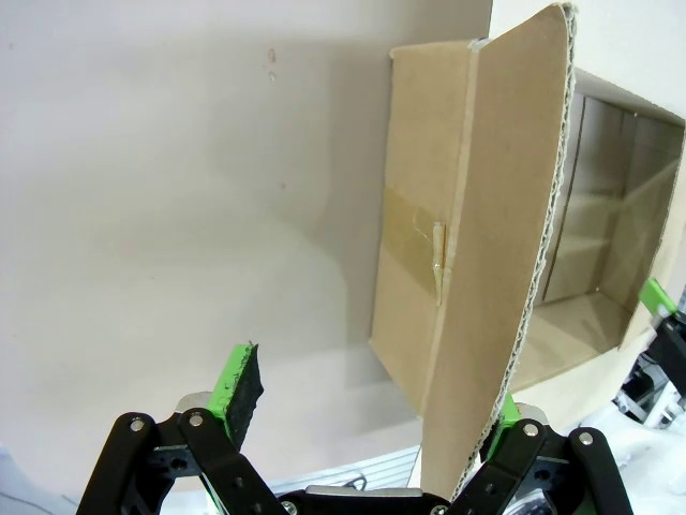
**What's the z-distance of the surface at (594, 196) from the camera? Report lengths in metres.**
0.336 metres.

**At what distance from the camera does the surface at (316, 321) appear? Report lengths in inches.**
11.1 inches.

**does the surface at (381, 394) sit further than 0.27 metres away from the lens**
Yes.

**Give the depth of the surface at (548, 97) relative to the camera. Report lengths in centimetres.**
8.3 centimetres.

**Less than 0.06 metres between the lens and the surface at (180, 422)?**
No.

